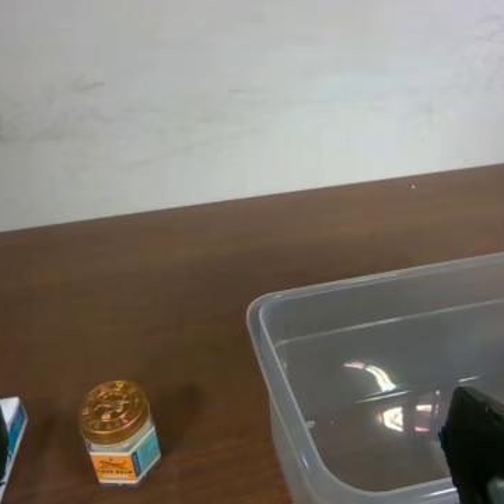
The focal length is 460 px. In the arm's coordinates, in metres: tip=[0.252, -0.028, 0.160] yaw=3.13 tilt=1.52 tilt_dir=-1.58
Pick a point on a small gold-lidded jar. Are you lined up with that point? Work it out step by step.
Small gold-lidded jar: at (118, 427)
Spot straight below the gripper: below the picture
Error right in the picture ≈ -0.069 m
Error up in the picture ≈ 0.104 m
Picture right, in the arm's axes = (cos(yaw), sin(yaw)) = (cos(3.13), sin(3.13)) = (-1.000, 0.012)
Picture up, in the arm's axes = (-sin(yaw), cos(yaw)) = (-0.012, -1.000)
Move = error right × picture right + error up × picture up = -0.069 × (-1.000, 0.012) + 0.104 × (-0.012, -1.000) = (0.068, -0.105) m
New position = tip + move = (0.252, -0.028) + (0.068, -0.105) = (0.320, -0.133) m
Length of the move = √(0.068² + (-0.105)²) = 0.125 m
Lined up (within 0.02 m)? 0.125 ≥ 0.02, so no
